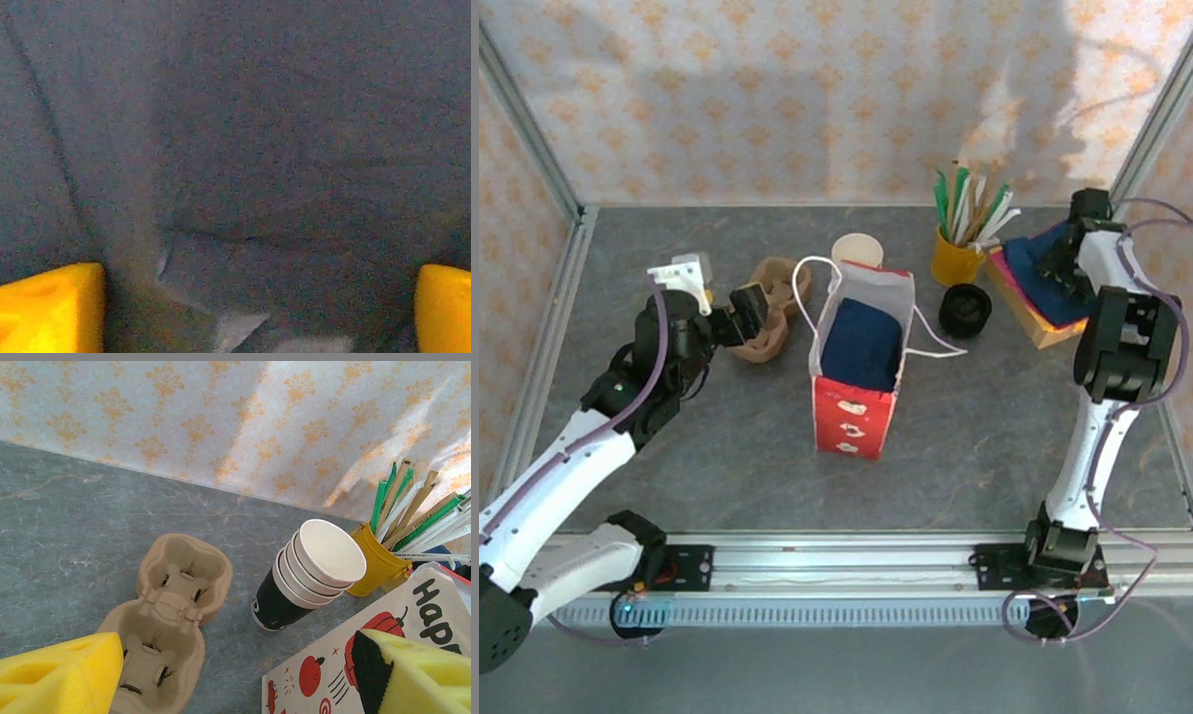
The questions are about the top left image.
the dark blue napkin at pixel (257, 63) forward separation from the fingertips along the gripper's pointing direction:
0.8 centimeters
